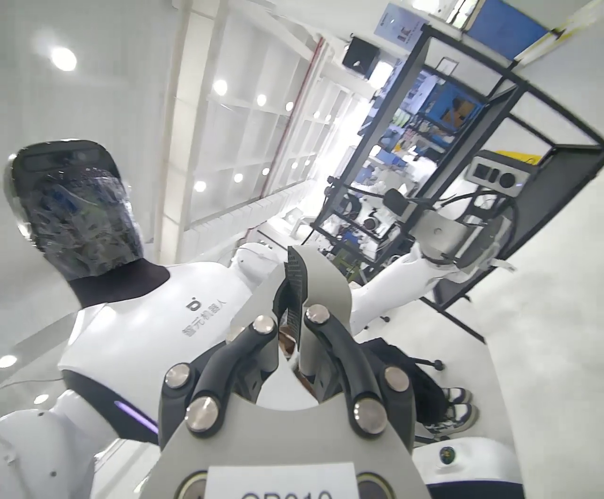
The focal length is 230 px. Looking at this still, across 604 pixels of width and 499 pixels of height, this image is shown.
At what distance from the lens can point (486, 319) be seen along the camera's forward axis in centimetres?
43.7

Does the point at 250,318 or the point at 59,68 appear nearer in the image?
the point at 250,318

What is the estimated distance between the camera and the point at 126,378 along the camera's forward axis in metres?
0.260

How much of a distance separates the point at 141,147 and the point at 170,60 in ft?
3.468

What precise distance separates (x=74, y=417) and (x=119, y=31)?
3128 millimetres

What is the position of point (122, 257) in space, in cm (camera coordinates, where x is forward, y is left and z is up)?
(36.3, 28.4, -2.5)

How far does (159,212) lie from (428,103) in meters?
3.612

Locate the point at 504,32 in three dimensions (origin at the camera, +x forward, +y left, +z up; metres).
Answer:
(2.265, -2.391, 2.406)

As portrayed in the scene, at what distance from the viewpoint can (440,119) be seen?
243.7 centimetres

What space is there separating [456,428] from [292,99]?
15.831 ft

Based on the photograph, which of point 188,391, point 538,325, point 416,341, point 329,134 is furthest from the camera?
point 329,134

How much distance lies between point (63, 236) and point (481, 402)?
135.6 centimetres

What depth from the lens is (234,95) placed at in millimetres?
3135

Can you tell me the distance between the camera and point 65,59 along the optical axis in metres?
1.745

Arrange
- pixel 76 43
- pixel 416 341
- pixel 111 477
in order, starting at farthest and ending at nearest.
pixel 111 477, pixel 76 43, pixel 416 341

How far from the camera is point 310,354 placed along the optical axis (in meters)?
0.082

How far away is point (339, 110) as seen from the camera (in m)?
4.787

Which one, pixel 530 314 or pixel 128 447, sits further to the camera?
pixel 128 447

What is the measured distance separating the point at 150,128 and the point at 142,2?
1.245 metres

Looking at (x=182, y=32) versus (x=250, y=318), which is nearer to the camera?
(x=250, y=318)

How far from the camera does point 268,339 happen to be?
77mm

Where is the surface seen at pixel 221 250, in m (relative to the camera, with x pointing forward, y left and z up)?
(4.382, 1.446, -0.157)

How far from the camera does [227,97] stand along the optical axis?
119.20 inches
